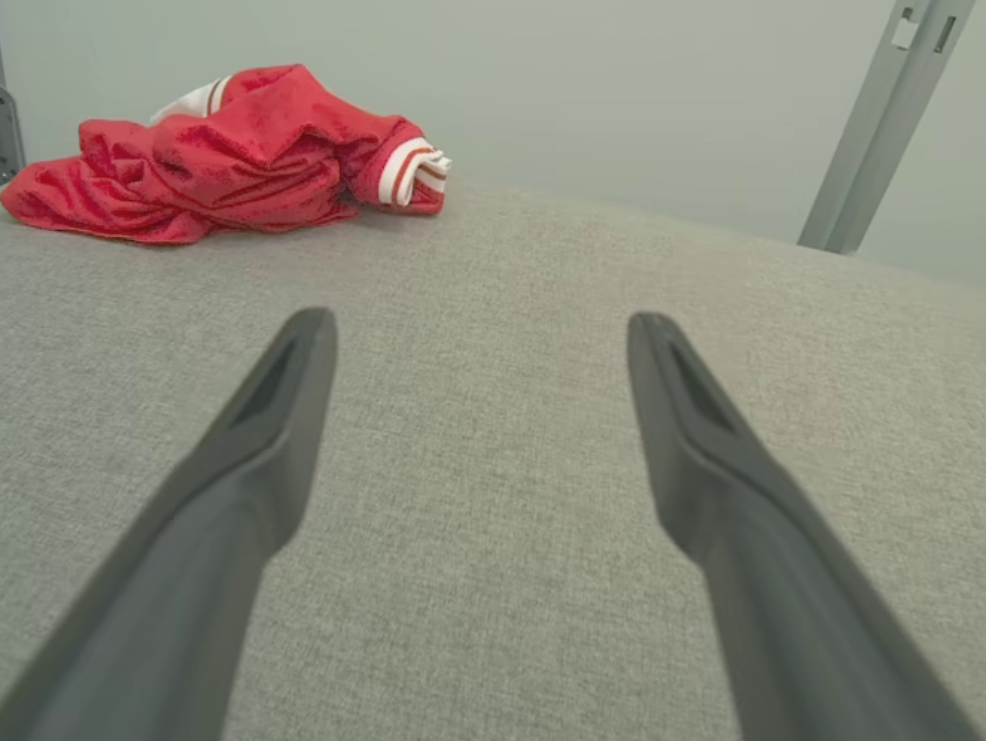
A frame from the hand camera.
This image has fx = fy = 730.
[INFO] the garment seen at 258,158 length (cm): 22.4
